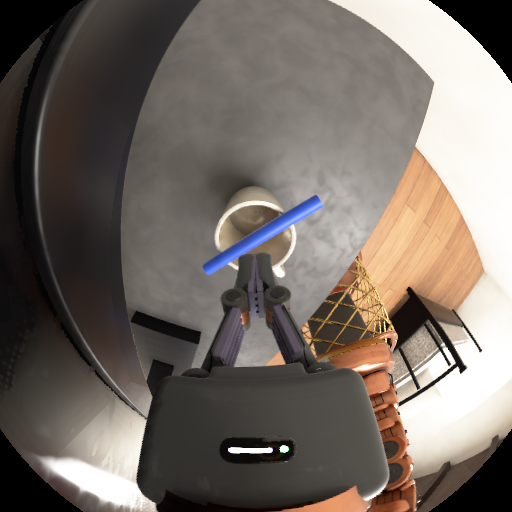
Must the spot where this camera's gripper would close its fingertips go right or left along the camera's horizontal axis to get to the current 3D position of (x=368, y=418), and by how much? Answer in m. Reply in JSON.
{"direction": "right", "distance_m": 0.031}

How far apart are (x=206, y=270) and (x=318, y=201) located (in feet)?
0.443

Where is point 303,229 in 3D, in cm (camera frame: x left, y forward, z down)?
(-7.7, 29.4, -4.3)

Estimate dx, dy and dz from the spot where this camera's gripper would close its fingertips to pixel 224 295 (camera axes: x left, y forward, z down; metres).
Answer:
(0.017, -0.035, 0.007)

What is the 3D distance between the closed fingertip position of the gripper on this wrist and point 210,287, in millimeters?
238

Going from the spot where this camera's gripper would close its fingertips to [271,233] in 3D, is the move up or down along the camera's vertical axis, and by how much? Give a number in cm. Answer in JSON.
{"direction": "up", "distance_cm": 3.7}

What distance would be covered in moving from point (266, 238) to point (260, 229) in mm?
11

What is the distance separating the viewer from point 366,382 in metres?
0.366

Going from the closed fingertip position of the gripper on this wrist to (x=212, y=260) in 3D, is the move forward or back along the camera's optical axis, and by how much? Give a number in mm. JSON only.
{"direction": "forward", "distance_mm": 60}

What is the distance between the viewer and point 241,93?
0.599ft

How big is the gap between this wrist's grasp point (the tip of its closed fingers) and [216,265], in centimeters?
7.2

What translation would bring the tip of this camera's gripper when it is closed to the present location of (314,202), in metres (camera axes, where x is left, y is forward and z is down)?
(-0.054, 0.026, -0.065)

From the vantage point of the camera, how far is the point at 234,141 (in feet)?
0.722

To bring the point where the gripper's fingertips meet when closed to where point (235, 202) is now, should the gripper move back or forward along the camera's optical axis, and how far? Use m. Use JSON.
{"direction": "forward", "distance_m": 0.053}

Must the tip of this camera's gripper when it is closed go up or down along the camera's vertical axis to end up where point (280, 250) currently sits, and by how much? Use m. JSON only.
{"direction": "up", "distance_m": 0.022}

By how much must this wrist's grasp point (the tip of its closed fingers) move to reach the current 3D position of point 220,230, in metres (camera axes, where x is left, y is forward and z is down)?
(0.038, 0.062, -0.043)

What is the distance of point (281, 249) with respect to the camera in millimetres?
223

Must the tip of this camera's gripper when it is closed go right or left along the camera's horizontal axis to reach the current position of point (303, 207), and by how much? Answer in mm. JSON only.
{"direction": "right", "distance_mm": 44}

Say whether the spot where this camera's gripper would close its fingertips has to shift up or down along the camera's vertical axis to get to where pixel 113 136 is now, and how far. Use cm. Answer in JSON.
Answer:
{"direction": "up", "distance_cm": 4.4}
